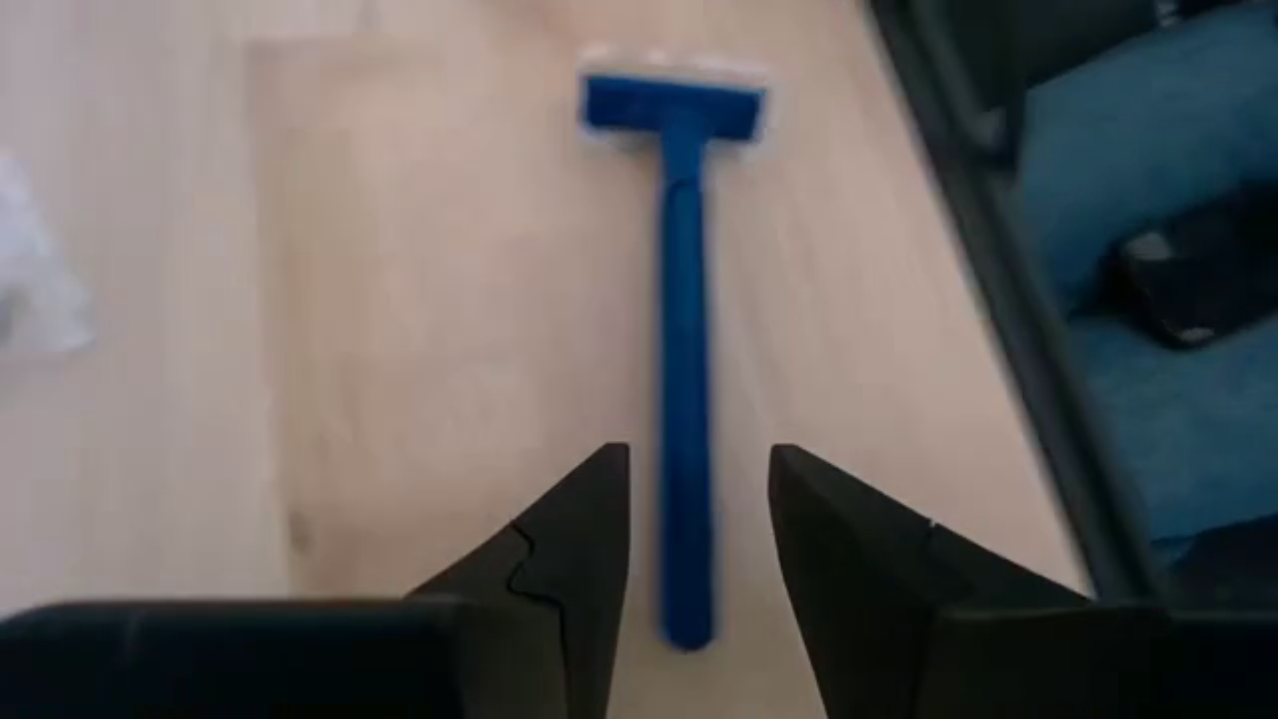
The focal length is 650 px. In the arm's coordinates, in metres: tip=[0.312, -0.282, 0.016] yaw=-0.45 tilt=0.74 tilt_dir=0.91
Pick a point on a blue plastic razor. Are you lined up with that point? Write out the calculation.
Blue plastic razor: pixel (679, 340)
Going straight down, the gripper lands at: (686, 491)
Offset right in the picture: about -0.001 m
Offset up in the picture: about 0.028 m
Picture right, in the arm's axes = (cos(yaw), sin(yaw)) = (cos(-0.45), sin(-0.45)) = (0.900, -0.435)
Picture up, in the arm's axes = (-sin(yaw), cos(yaw)) = (0.435, 0.900)
Move = offset right * picture right + offset up * picture up = -0.001 * (0.900, -0.435) + 0.028 * (0.435, 0.900) = (0.011, 0.026) m
Target = tip + move = (0.312, -0.282) + (0.011, 0.026) = (0.323, -0.256) m
Distance to move = sqrt(0.011^2 + 0.026^2) = 0.028 m
Lined up (within 0.02 m)? 0.028 >= 0.02, so no
